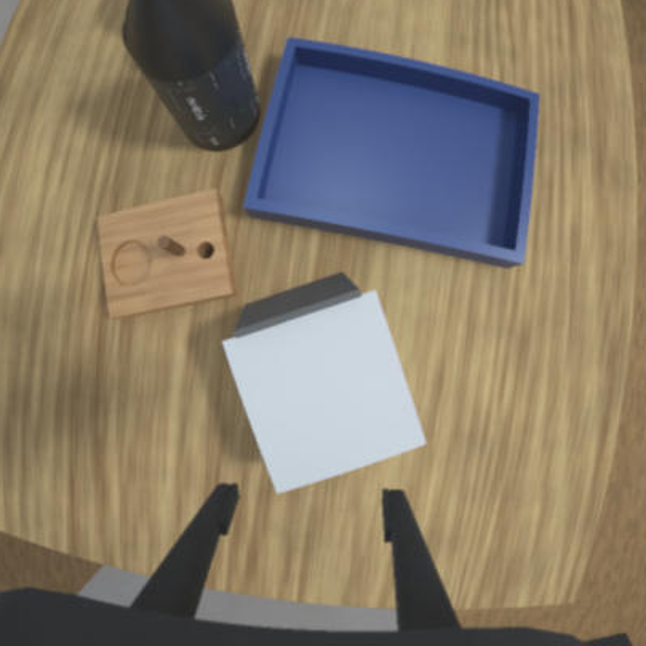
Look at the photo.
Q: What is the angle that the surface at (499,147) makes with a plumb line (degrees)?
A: 90 deg
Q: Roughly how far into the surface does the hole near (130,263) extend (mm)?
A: 7 mm
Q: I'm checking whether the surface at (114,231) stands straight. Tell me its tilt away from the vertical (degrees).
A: 90 deg
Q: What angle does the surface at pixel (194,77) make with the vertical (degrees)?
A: 0 deg
